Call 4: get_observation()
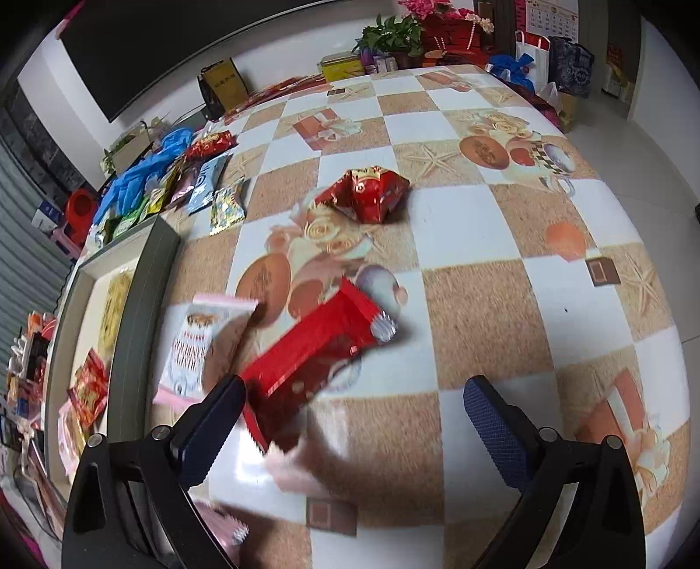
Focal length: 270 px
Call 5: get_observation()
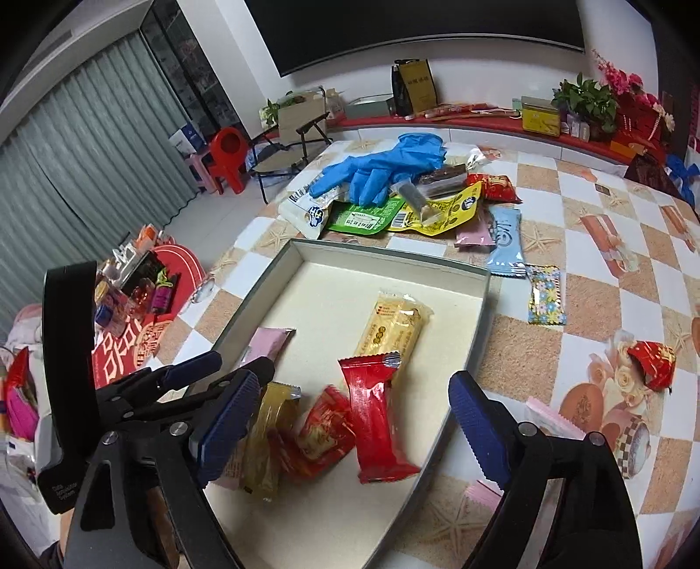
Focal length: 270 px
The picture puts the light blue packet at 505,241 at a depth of 216 millimetres.
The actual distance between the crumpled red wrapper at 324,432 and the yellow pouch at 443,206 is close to 253 millimetres.
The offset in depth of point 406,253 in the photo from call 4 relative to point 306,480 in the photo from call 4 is 43 millimetres.
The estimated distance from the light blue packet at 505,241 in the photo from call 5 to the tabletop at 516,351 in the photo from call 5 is 103 millimetres.
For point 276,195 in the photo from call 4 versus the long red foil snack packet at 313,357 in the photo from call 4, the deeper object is point 276,195 in the photo from call 4.
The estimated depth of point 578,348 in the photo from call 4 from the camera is 101 millimetres.
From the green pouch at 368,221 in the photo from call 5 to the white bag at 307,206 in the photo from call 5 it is 84 millimetres.
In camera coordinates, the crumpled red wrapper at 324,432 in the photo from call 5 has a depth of 163 millimetres.
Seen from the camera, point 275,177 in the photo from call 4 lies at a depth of 212 millimetres.
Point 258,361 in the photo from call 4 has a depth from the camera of 116 millimetres.
